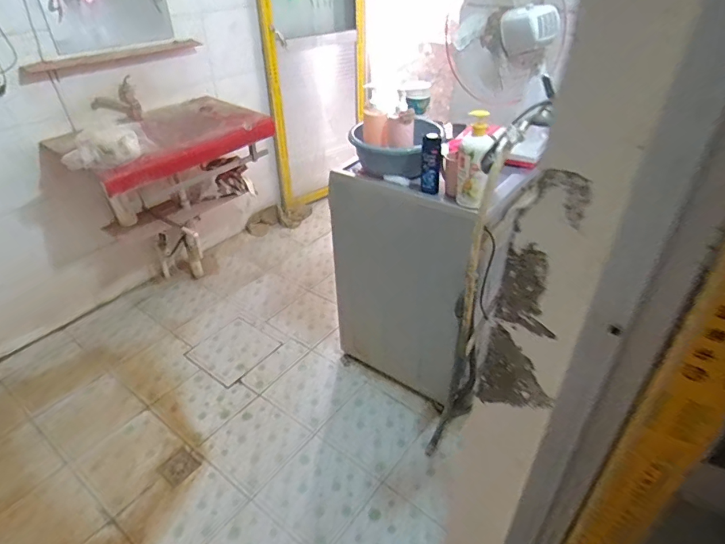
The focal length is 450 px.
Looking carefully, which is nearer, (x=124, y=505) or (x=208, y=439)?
(x=124, y=505)

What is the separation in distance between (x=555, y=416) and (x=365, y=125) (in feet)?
3.311

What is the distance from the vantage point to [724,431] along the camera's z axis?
15.59 inches

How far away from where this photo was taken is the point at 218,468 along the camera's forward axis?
4.999 ft

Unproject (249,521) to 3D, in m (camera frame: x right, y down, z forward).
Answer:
(-0.341, 0.752, 1.369)

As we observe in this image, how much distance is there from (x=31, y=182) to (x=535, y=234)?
6.891 feet

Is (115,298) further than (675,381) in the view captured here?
Yes

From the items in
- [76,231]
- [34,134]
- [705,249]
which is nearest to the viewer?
[705,249]

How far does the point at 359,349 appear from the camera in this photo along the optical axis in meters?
1.873

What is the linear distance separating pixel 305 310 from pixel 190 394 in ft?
2.154

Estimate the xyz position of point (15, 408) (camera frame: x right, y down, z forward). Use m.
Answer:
(-1.350, 0.532, 1.768)

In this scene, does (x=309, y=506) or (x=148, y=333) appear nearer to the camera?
(x=309, y=506)

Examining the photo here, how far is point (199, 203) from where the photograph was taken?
221.3cm

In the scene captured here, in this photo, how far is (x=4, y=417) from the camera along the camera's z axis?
1735 millimetres

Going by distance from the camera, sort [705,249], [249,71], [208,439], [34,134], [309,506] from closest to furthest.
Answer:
1. [705,249]
2. [309,506]
3. [208,439]
4. [34,134]
5. [249,71]

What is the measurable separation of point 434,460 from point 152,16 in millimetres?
2265

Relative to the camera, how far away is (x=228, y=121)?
2.016 meters

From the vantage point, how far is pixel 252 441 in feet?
5.280

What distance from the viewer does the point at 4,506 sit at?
142.0cm

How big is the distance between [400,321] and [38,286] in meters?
1.635

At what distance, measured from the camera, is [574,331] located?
1.709 ft

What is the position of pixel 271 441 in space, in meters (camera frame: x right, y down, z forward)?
(-0.324, 0.600, 1.607)

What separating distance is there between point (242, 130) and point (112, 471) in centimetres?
138.7
